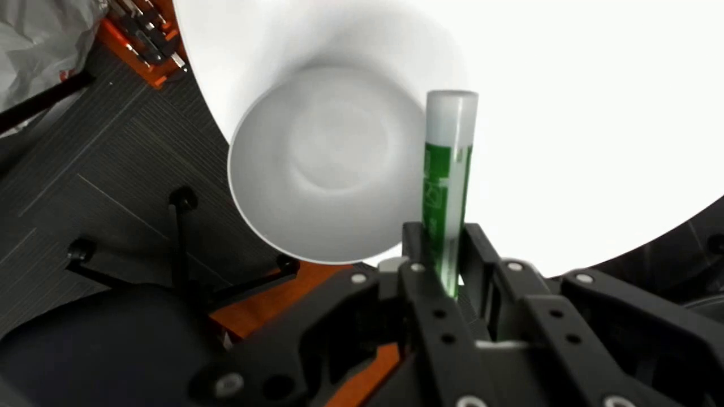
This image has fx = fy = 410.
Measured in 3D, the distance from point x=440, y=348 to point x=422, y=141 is twenty-eight centimetres.
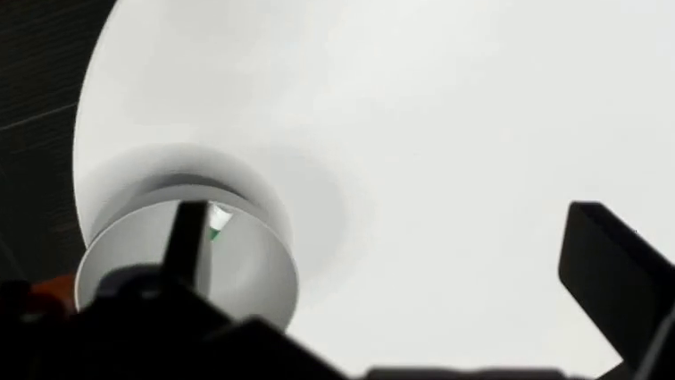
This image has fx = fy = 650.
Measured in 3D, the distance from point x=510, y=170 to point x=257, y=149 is twenty-two centimetres.
